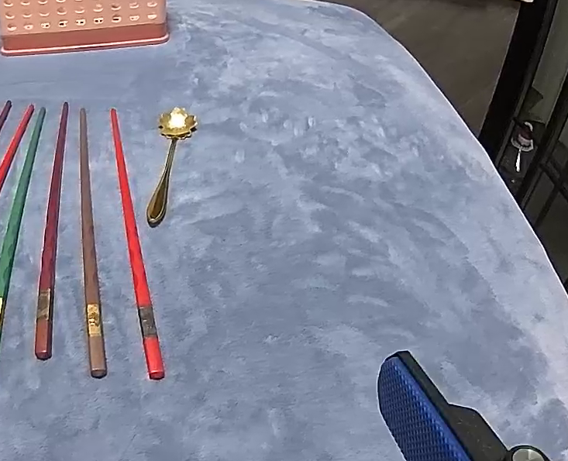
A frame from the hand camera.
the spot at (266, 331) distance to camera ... 9.5 inches
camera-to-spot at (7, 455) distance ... 6.5 inches
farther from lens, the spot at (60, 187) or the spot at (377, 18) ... the spot at (377, 18)
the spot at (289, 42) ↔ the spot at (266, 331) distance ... 15.1 inches
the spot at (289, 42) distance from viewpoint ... 20.4 inches
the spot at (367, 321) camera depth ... 10.1 inches
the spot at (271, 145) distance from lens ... 14.2 inches
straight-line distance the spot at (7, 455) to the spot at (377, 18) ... 38.5 inches
